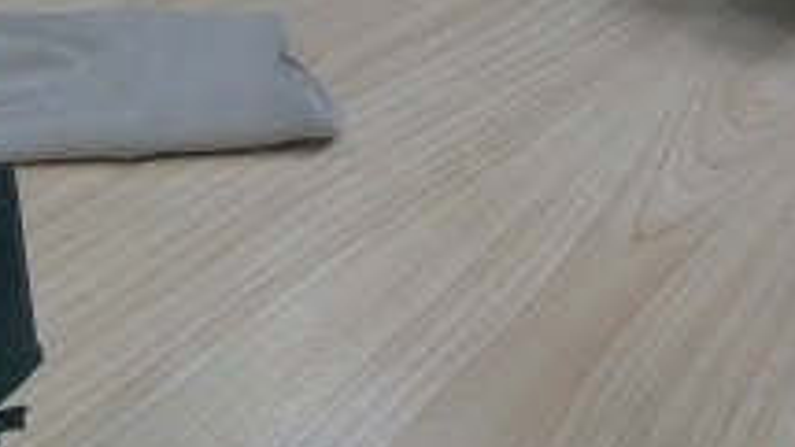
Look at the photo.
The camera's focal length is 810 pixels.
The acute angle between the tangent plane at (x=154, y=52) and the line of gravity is 83 degrees.
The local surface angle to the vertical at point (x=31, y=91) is 58 degrees.
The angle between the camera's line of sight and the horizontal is 38 degrees.
